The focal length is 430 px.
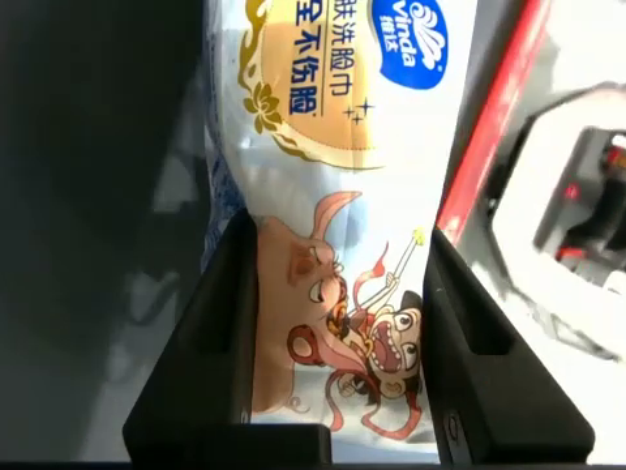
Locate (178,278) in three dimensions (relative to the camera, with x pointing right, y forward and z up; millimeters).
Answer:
(-77, 242, -25)

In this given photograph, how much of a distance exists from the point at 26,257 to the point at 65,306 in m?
0.037

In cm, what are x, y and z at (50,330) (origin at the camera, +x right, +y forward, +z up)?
(-15.8, 24.9, -5.8)

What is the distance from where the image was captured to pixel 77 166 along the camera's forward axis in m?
0.238

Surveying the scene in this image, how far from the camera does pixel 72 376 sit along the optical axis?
249 mm

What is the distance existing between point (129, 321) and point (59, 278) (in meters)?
0.050

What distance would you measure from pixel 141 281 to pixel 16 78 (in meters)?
0.135

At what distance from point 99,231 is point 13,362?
101mm

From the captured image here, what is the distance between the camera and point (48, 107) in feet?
0.774

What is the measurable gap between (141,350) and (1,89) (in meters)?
0.170

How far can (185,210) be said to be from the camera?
0.238 metres

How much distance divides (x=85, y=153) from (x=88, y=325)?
10.0 centimetres

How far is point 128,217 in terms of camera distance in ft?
0.786

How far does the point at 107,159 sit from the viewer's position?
0.237 metres

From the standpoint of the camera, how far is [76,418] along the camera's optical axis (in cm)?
25.1

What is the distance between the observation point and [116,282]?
0.243 meters

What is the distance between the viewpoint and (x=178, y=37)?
0.742ft

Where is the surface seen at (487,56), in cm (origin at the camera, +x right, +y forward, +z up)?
(8.4, 20.9, 8.6)
